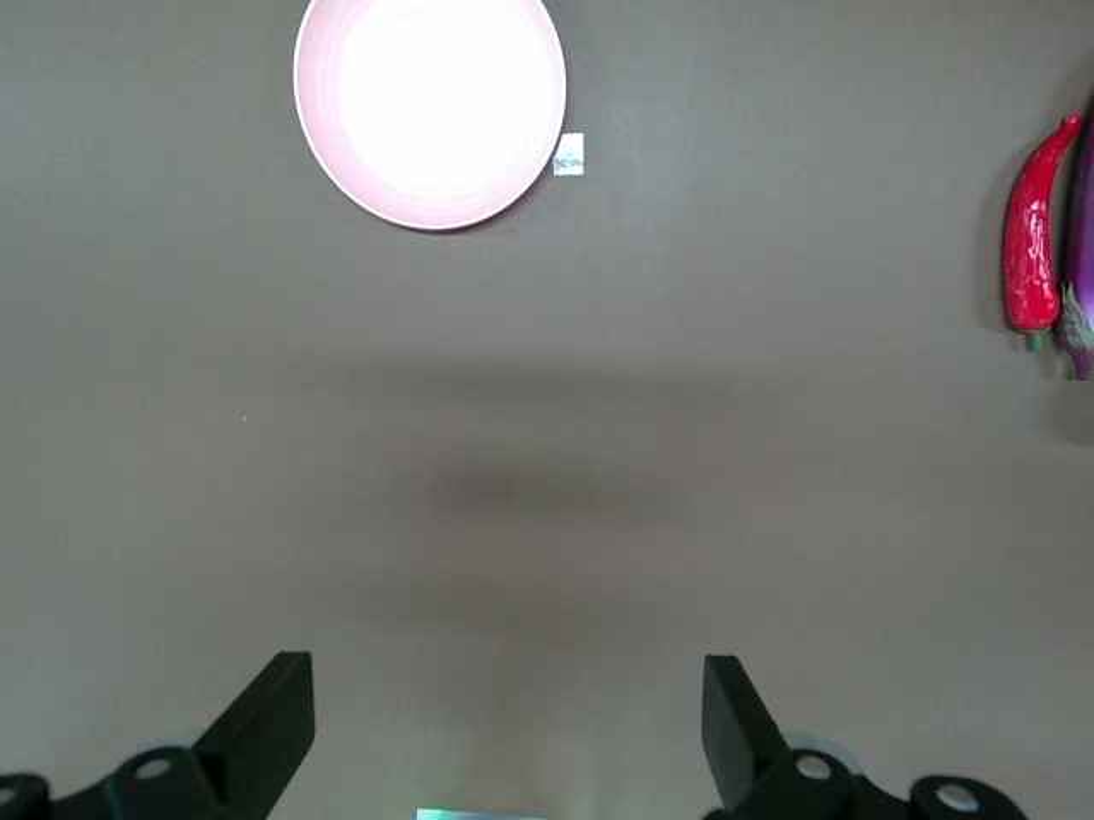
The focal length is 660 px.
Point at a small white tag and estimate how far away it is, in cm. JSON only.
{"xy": [573, 154], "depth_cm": 50.9}
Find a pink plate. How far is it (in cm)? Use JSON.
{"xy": [429, 106], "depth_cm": 49.5}
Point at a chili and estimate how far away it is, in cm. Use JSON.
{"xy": [1035, 233], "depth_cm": 50.1}
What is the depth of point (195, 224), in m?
0.53
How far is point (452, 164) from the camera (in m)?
0.50
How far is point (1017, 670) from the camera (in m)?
0.62
